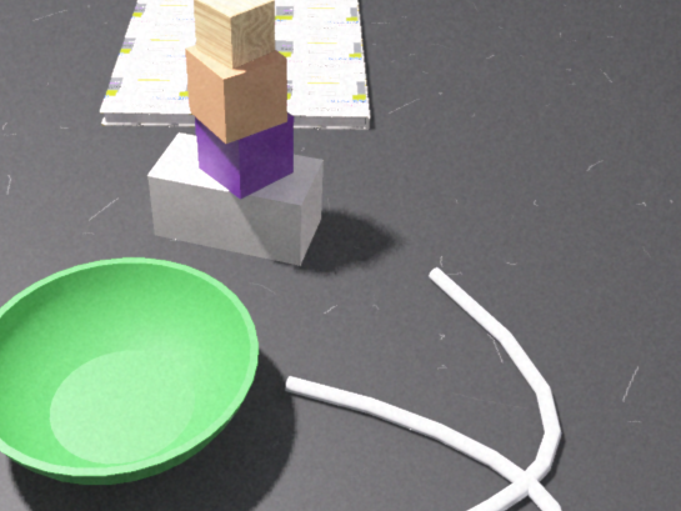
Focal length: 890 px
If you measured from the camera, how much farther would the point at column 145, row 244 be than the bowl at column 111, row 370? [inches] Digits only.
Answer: 2.7
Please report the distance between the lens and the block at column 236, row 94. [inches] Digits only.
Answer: 14.8
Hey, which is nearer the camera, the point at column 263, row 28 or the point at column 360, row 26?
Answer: point at column 263, row 28
